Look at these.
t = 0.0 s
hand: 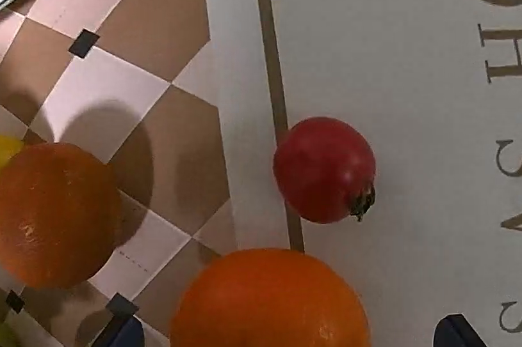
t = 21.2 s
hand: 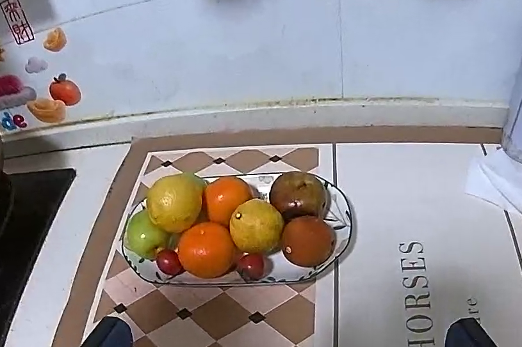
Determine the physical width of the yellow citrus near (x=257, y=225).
5.5 cm
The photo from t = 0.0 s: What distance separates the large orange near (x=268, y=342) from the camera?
10.0 cm
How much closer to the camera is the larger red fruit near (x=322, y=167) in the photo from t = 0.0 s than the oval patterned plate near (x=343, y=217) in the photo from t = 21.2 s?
33.9 cm
